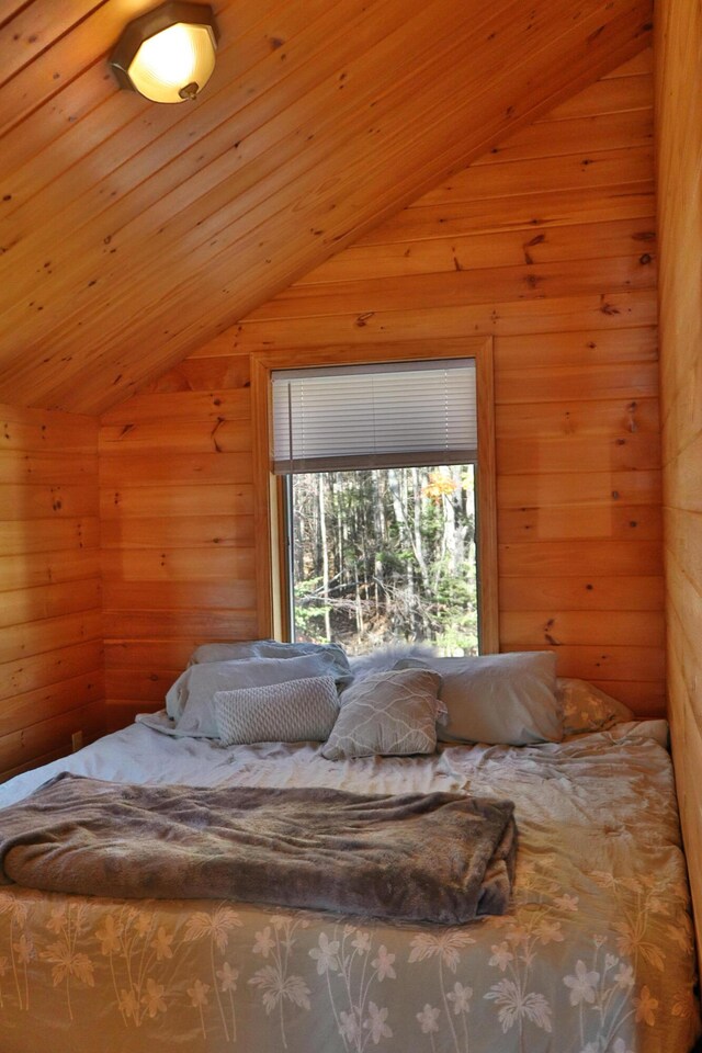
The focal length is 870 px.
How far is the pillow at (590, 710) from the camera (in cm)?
307.6
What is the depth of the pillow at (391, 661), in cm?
347.7
